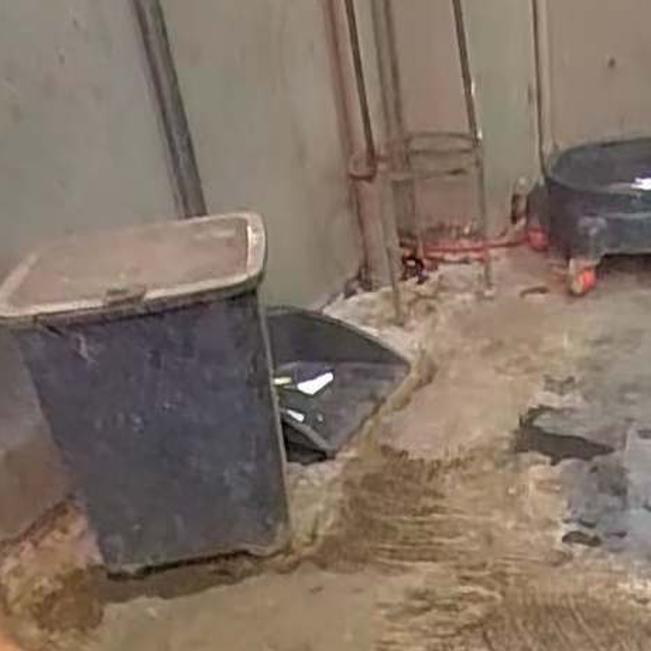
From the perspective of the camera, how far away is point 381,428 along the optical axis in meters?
1.224

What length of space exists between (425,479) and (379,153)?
631 millimetres

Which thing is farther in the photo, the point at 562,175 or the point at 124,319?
the point at 562,175

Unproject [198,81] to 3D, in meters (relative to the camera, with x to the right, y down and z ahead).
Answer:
(-0.170, -0.331, 1.459)

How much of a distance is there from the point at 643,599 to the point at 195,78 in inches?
37.13

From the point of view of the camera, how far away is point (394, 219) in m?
1.643

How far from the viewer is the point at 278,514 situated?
1002 mm

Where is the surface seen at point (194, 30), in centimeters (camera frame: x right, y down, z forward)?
(-17.1, -39.0, 143.0)

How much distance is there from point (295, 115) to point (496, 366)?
467 millimetres

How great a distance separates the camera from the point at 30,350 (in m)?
0.940

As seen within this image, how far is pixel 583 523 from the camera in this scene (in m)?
0.997

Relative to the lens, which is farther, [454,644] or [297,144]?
[297,144]

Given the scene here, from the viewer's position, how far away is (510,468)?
111.1 centimetres

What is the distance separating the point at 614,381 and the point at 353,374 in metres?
0.344

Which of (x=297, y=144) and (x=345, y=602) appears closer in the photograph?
(x=345, y=602)

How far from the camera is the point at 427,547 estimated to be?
1003mm

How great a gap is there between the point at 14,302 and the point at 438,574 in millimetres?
461

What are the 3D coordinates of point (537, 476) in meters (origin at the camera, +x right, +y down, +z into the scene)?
(0.233, 0.166, 1.089)

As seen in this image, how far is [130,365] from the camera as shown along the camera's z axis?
36.87 inches

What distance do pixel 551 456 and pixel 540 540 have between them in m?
0.160

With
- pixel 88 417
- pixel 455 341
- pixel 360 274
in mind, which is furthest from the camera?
pixel 360 274

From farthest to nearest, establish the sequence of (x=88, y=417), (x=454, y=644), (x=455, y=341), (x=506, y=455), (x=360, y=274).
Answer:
(x=360, y=274)
(x=455, y=341)
(x=506, y=455)
(x=88, y=417)
(x=454, y=644)

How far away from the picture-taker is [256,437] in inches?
37.98
